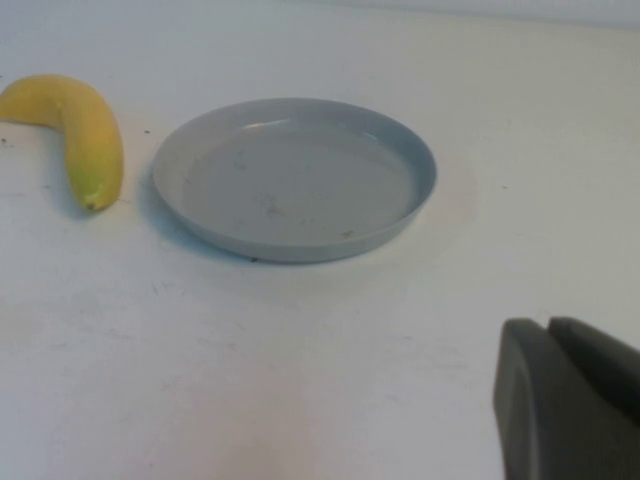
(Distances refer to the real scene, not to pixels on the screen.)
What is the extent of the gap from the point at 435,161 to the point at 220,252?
0.538 ft

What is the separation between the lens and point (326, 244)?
1.152ft

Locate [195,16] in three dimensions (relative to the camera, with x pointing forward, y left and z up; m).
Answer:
(0.699, 0.140, 0.271)

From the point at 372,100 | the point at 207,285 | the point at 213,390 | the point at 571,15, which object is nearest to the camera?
the point at 213,390

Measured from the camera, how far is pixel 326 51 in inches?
24.81

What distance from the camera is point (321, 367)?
0.992ft

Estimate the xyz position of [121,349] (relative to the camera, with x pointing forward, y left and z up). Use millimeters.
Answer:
(307, 99, -49)

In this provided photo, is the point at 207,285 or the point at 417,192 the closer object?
the point at 207,285

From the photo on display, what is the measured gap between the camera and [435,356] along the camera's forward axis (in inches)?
12.23

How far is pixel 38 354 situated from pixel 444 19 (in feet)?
1.987

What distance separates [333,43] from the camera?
64.9 cm

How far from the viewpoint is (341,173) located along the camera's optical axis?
43.7 cm

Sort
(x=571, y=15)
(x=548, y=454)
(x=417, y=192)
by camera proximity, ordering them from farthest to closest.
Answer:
(x=571, y=15) → (x=417, y=192) → (x=548, y=454)

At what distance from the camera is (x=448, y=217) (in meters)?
0.407

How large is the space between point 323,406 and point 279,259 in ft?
0.337

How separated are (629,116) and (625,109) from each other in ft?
0.045

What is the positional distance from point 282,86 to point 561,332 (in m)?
0.488

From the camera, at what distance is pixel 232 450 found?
0.868 feet

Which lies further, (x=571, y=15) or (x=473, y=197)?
(x=571, y=15)

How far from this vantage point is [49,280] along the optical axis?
346 millimetres

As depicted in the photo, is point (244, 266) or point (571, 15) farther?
point (571, 15)

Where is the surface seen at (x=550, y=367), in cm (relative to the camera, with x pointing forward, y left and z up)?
(9.6, -3.6, -1.8)

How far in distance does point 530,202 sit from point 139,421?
0.294 meters
